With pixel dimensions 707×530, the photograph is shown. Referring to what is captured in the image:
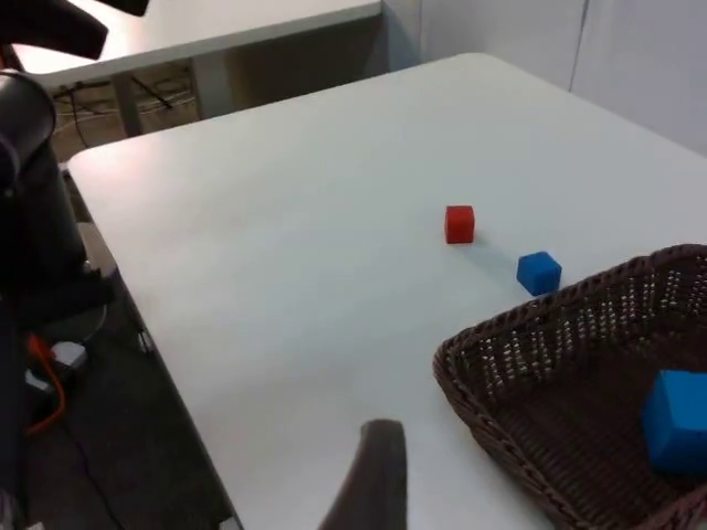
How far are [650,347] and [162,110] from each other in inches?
106.58

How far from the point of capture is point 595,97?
3.186 ft

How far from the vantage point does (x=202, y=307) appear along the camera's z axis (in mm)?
645

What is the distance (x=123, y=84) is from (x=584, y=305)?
2.445 metres

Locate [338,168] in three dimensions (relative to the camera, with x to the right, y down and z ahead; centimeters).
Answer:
(-1.8, -14.8, 85.9)

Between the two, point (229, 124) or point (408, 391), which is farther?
point (229, 124)

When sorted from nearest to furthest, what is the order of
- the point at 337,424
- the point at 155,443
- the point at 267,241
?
the point at 337,424 → the point at 267,241 → the point at 155,443

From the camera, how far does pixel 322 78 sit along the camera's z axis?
60.74 inches

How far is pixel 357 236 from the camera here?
0.736 meters

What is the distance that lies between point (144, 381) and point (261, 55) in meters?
0.828

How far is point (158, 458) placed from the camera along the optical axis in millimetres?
1470

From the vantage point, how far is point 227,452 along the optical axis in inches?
20.05

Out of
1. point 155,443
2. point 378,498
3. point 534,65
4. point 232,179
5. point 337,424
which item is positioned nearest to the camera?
point 378,498

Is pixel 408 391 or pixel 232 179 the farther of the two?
pixel 232 179

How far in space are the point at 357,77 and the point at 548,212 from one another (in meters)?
0.863

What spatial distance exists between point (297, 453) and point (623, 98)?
702 mm

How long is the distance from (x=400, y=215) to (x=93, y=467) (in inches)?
40.83

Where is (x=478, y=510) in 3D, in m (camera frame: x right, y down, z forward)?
(0.086, 0.155, 0.464)

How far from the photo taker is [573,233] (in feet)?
2.394

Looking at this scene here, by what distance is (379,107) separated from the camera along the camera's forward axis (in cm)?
100.7

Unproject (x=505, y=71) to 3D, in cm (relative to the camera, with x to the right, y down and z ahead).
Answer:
(24.9, -34.8, 110.5)

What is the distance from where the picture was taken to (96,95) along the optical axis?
118.72 inches

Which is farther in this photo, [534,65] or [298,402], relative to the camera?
[534,65]
